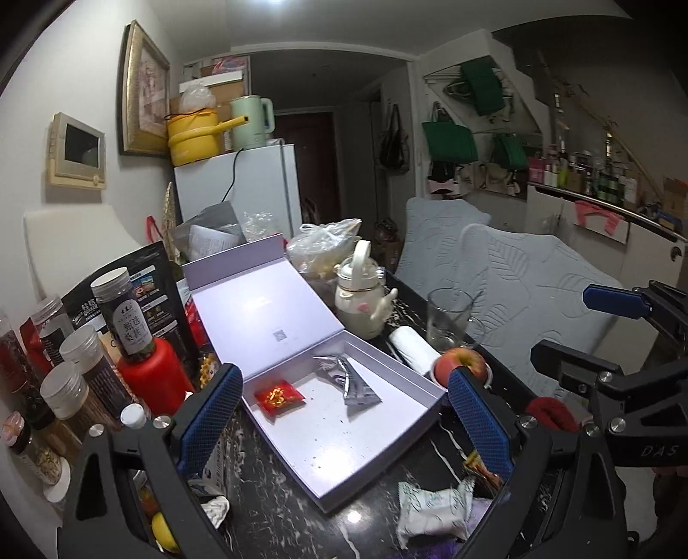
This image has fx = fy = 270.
Could you estimate how far pixel column 424, row 176 is from the camera? Write numbers in words.
One hundred eighty-five centimetres.
How far apart, point to point, are pixel column 473, row 115 and pixel column 510, row 423? Write numbers in words.
Two hundred fifty-eight centimetres.
Estimate the distance that separates pixel column 285, row 204 and pixel column 424, row 176. Write numbers in words.
One hundred twenty-nine centimetres.
I want the one farther from the camera, pixel column 510, row 423 or pixel column 363, row 186.
Pixel column 363, row 186.
Which lies at the greater depth: pixel column 473, row 115 or pixel column 281, row 213?
Pixel column 473, row 115.
Range to pixel column 367, row 206? Write numbers in words.
Three hundred thirty-five centimetres.
Could you estimate how far pixel column 285, row 204 is from the camera? Write numbers in words.
One hundred five centimetres.
